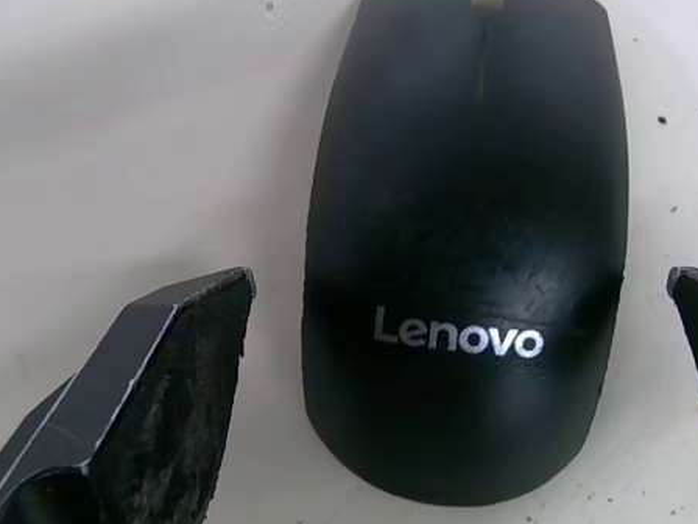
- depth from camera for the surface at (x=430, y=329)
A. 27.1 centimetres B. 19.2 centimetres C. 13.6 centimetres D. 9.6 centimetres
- D
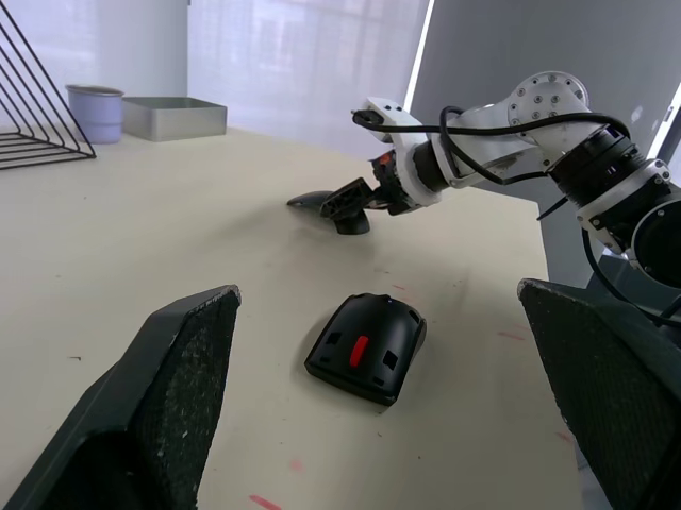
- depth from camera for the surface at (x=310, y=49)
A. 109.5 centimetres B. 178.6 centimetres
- A
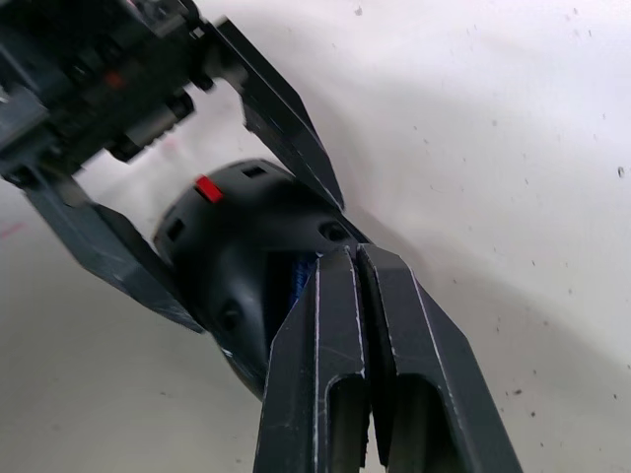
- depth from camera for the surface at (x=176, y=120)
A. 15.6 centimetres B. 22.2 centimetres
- A
